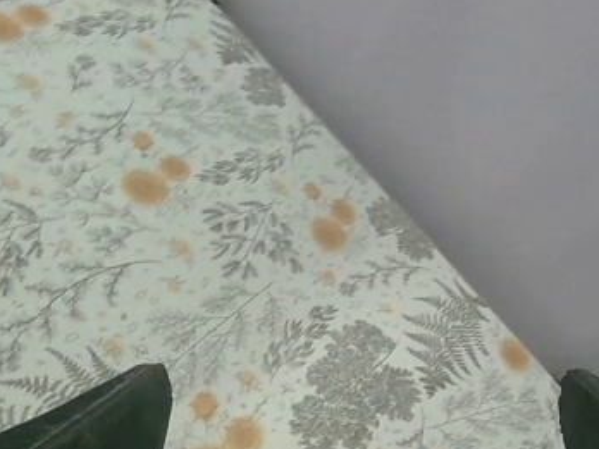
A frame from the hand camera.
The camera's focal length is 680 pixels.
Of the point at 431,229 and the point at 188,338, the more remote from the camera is the point at 431,229.
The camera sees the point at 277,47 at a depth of 0.839 m.
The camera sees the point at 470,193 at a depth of 0.731 m.
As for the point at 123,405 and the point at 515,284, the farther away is the point at 515,284.
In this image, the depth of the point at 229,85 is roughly 0.755 m.
